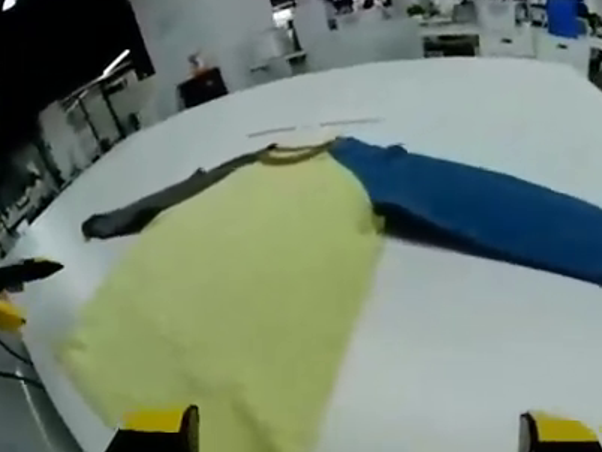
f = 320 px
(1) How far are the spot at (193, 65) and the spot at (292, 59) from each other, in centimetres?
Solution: Around 95.5 cm.
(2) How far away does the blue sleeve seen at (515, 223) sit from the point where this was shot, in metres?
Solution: Around 0.209 m.
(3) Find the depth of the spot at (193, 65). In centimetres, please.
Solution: Around 269.7 cm.
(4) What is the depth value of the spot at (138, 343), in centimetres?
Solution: Around 25.6 cm.
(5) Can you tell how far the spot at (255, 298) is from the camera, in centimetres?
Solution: Around 24.5 cm.
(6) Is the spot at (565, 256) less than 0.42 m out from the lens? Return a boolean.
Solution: True
